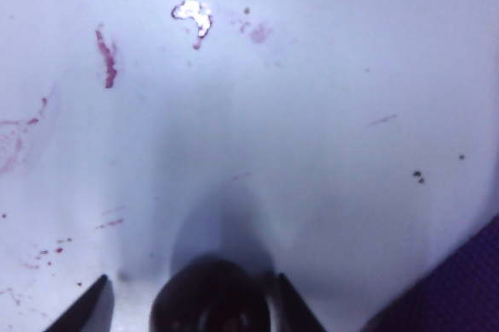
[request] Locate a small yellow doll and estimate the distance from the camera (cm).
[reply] Not found
[request] The cherry @ [209, 298] closer than 2 centimeters to the fingertips? Yes or no?
[reply] Yes
